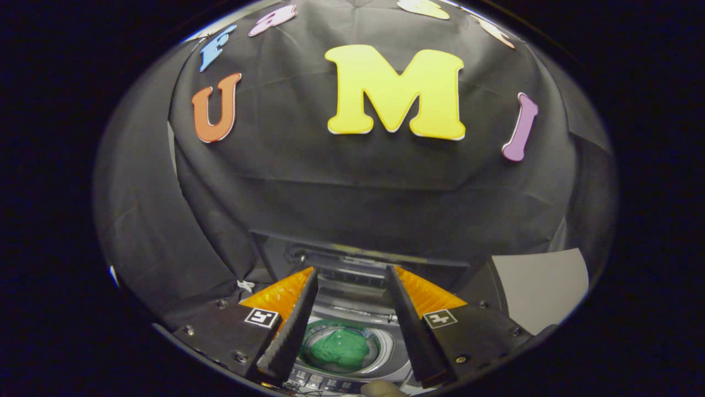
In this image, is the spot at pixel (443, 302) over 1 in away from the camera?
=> Yep.
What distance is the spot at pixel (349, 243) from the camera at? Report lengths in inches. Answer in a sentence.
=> The z-distance from the camera to the spot at pixel (349, 243) is 25.6 in.
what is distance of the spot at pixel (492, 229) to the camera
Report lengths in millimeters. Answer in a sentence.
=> The spot at pixel (492, 229) appears at a camera distance of 527 mm.
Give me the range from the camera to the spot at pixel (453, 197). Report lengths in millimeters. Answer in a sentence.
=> The spot at pixel (453, 197) is at a depth of 493 mm.
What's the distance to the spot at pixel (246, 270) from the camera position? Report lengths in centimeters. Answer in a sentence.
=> The spot at pixel (246, 270) has a depth from the camera of 88.2 cm.
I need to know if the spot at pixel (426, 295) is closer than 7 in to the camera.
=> Yep.
